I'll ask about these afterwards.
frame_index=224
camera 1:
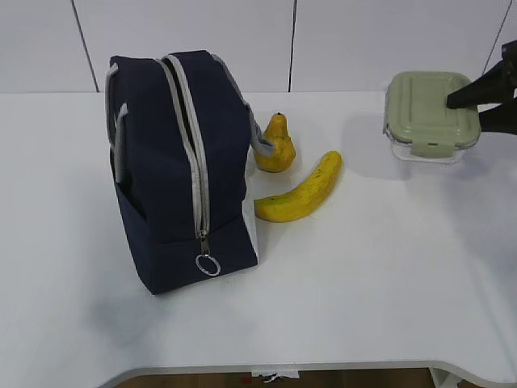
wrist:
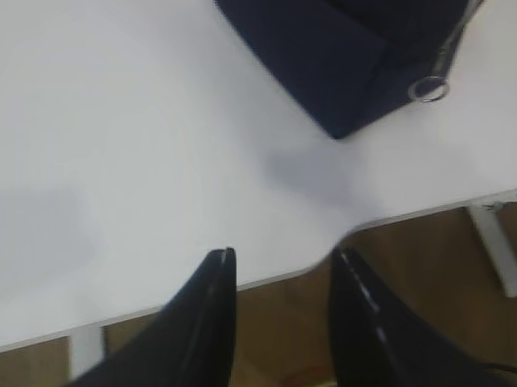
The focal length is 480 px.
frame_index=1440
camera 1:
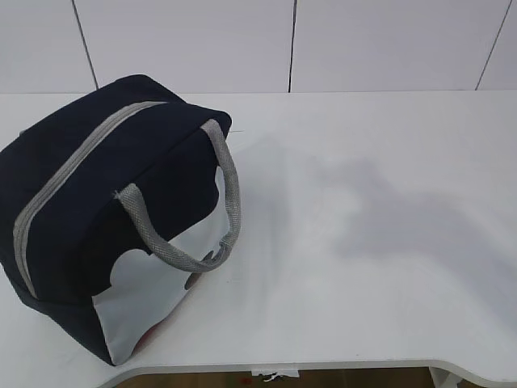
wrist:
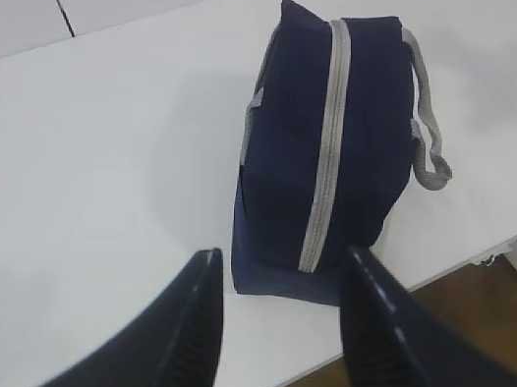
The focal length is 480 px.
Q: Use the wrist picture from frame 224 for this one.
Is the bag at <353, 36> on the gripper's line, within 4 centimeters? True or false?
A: false
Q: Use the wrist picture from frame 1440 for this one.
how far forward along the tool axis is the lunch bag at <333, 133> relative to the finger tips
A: The forward distance from the fingertips along the gripper's pointing direction to the lunch bag at <333, 133> is 24.0 centimeters.
